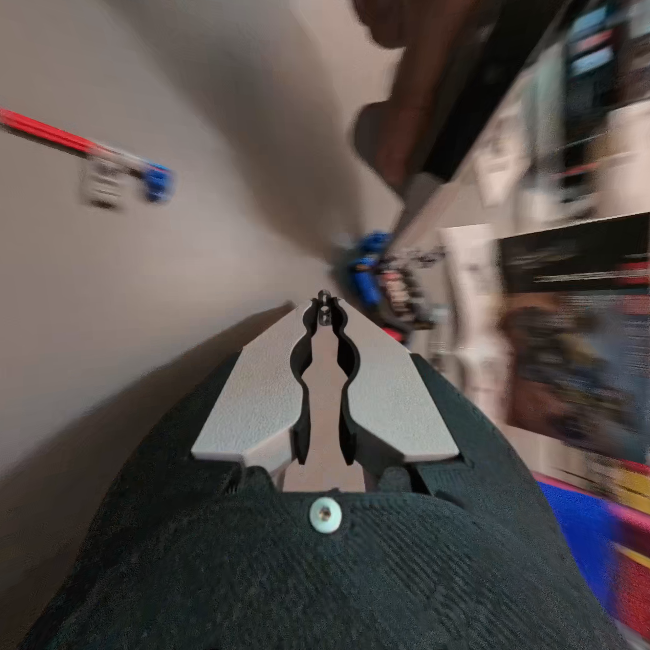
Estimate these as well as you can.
the surface at (601, 322) depth estimate:
11.2 in
the surface at (585, 327) depth estimate:
11.6 in
the surface at (263, 133) depth estimate:
5.9 in
the surface at (537, 134) depth estimate:
18.1 in
the surface at (212, 410) depth estimate:
2.9 in
the surface at (481, 21) depth estimate:
3.5 in
